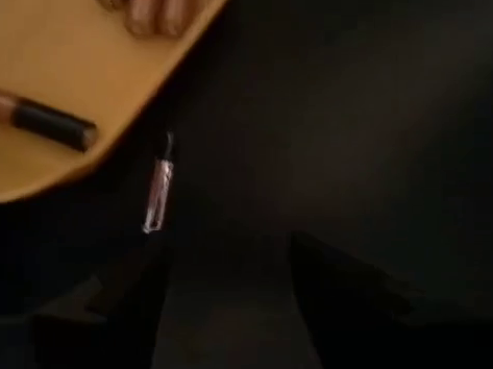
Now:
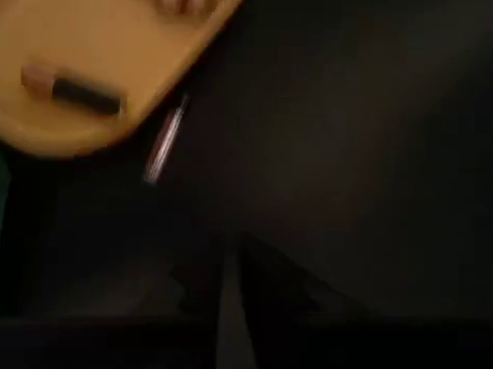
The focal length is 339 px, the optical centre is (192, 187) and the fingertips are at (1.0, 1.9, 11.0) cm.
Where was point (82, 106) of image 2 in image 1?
[44, 137]
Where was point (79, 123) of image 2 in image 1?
[39, 158]
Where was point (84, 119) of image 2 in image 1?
[46, 153]
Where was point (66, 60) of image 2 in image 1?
[30, 88]
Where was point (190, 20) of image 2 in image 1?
[167, 36]
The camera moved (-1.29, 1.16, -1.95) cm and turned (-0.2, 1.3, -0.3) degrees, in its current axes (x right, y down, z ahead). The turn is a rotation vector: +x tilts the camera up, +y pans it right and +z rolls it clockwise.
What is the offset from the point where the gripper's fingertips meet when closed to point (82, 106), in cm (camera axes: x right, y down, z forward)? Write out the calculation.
Same point in image 1: (44, 137)
Lens distortion: small
Corrected for the turn = (44, 137) rotated by (0.2, -1.3, 0.3) degrees = (35, 134)
Parallax in x = 35 - 82 = -47 px
Pixels from centre = 35 - 192 = -157 px
Depth = (focal length * move right - pixels from centre * move ahead) / parallax = (339 * (-1.29) - (-157) * (-1.95)) / (-47) = (-437.31 - 306.15) / (-47) = -743.46 / (-47) = 15.8 cm
Right of the camera = (x - centre x) * depth / focal length = (82 - 192) * 15.8 / 339 = -5.1 cm
Down from the camera = (y - centre y) * depth / focal length = (106 - 187) * 15.8 / 339 = -3.8 cm
From the fingertips = (right, down, depth) - fingertips = (-5.1, -3.8, 15.8) - (1.0, 1.9, 11.0) = (-6.1, -5.7, 4.8) cm
Between the fingers? no
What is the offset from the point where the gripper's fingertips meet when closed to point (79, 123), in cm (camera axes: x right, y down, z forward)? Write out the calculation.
Same point in image 1: (39, 158)
Lens distortion: small
Corrected for the turn = (39, 158) rotated by (0.2, -1.3, 0.3) degrees = (30, 156)
Parallax in x = 30 - 79 = -49 px
Pixels from centre = 30 - 192 = -162 px
Depth = (focal length * move right - pixels from centre * move ahead) / parallax = (339 * (-1.29) - (-162) * (-1.95)) / (-49) = (-437.31 - 315.9) / (-49) = -753.21 / (-49) = 15.4 cm
Right of the camera = (x - centre x) * depth / focal length = (79 - 192) * 15.4 / 339 = -5.1 cm
Down from the camera = (y - centre y) * depth / focal length = (123 - 187) * 15.4 / 339 = -2.9 cm
From the fingertips = (right, down, depth) - fingertips = (-5.1, -2.9, 15.4) - (1.0, 1.9, 11.0) = (-6.1, -4.8, 4.4) cm
Between the fingers? no
